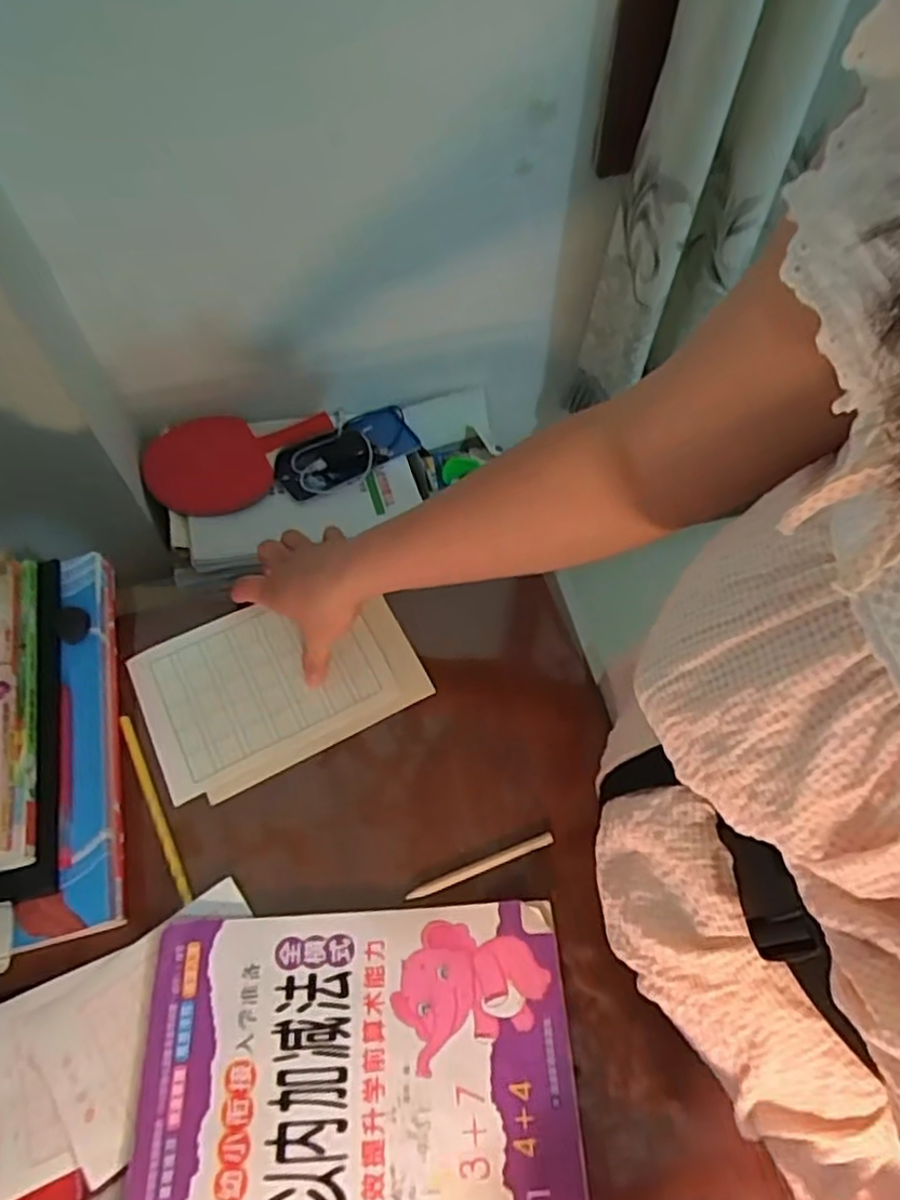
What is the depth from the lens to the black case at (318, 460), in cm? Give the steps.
Edge pixels: (275, 482), (372, 447)
Actual size across the view ≈ 13.7 cm
Apparent size = √((372 - 275)² + (482 - 447)²) = 103 px
Focal length ≈ 710 px
Distance from the camera = focal length · actual size / apparent size = 710 · 13.7 / 103 = 94.4 cm
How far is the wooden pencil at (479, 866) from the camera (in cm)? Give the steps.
Edge pixels: (405, 899), (553, 837)
Actual size across the view ≈ 11.0 cm
Apparent size = √((553 - 405)² + (899 - 837)²) = 160 px
Distance from the camera = focal length · actual size / apparent size = 710 · 11.0 / 160 = 48.8 cm
